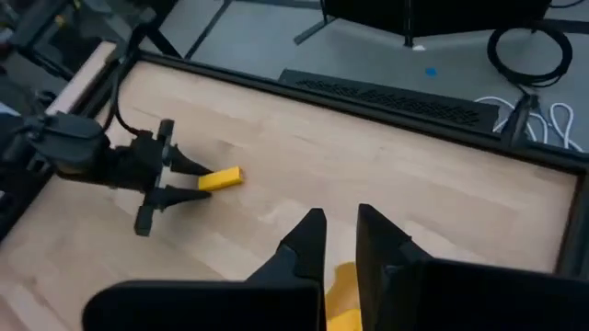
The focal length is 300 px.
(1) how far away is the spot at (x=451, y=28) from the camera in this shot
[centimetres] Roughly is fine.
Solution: 142 cm
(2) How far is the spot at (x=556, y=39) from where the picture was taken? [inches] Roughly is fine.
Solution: 40 in
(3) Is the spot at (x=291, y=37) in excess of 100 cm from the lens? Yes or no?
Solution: yes
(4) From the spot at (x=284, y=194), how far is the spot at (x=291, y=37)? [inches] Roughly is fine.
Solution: 63 in
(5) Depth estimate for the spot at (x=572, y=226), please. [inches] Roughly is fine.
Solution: 12 in
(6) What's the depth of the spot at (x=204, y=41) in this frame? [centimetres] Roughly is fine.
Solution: 205 cm
